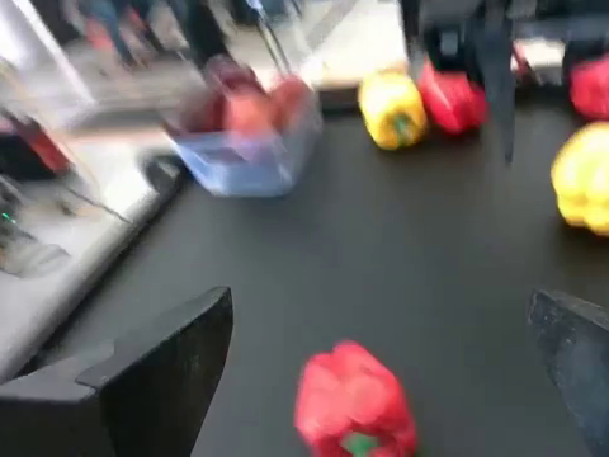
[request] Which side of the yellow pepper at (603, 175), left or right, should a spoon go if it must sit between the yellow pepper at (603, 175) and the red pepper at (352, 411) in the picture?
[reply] left
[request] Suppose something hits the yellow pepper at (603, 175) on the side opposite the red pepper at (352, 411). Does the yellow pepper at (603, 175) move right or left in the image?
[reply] left
